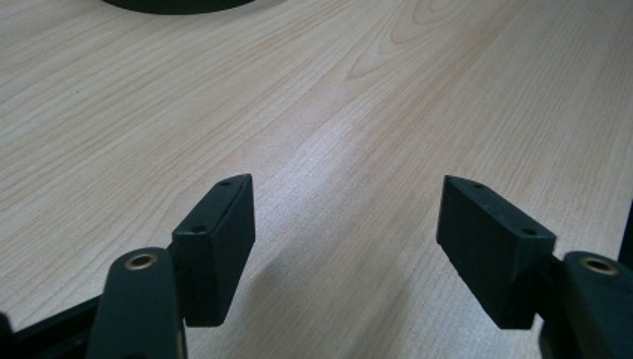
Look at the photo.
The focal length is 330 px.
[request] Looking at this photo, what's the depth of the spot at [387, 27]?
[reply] 208 millimeters.
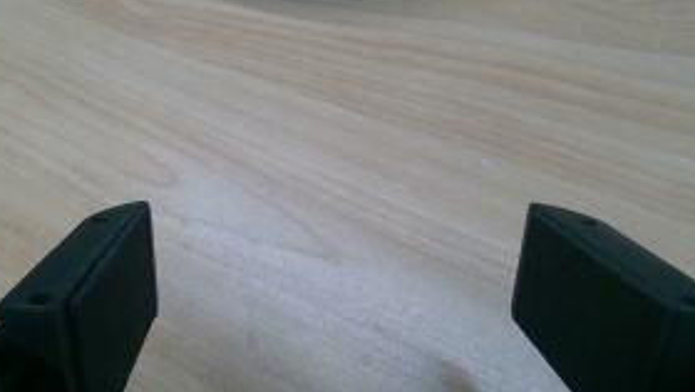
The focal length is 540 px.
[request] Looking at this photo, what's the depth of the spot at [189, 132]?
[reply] 157 millimeters.
